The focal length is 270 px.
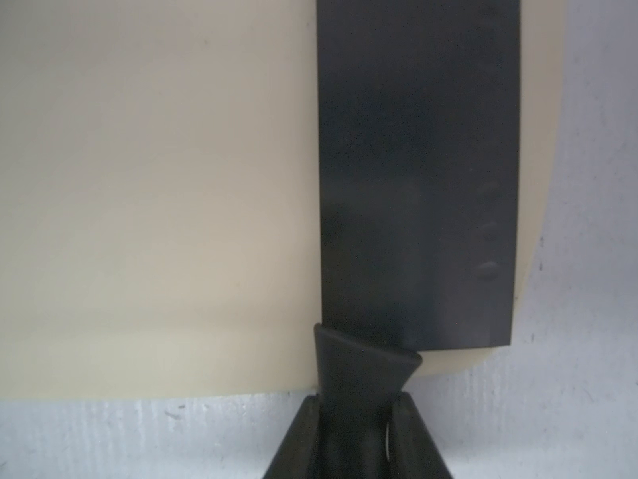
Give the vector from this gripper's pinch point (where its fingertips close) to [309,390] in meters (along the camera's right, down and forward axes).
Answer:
(-0.009, 0.000, 0.004)

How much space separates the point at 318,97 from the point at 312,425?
0.09m

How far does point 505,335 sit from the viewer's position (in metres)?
0.09

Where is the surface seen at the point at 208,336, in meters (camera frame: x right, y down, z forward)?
(-0.039, 0.032, 0.095)

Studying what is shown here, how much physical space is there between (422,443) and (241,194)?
84 mm

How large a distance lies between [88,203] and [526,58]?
0.15 meters

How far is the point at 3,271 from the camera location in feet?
0.30

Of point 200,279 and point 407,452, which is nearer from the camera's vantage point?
point 407,452

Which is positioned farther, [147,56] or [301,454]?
[147,56]

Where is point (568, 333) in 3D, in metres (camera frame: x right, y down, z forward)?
(0.093, 0.033, 0.099)

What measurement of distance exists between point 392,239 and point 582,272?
7.4cm

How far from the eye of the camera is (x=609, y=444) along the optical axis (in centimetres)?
10.2

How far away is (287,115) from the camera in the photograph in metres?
0.09

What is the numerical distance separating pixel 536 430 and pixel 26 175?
0.20 meters

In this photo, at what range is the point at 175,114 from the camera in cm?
8.8

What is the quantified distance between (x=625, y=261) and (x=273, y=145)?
0.438 feet

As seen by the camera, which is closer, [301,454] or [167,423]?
[301,454]

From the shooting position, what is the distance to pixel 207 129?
89 millimetres

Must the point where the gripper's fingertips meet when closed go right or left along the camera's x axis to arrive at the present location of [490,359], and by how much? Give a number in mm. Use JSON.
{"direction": "right", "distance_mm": 58}

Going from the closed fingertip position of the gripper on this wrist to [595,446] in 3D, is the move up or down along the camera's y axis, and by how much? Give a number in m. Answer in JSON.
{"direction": "down", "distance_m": 0.023}

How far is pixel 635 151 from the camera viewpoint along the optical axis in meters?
0.09

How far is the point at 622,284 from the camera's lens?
0.10 m

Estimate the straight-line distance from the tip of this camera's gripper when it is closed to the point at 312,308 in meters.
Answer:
0.03

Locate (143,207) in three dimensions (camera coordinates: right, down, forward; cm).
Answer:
(-5.9, -1.0, 9.1)

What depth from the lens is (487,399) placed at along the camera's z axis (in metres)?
0.10
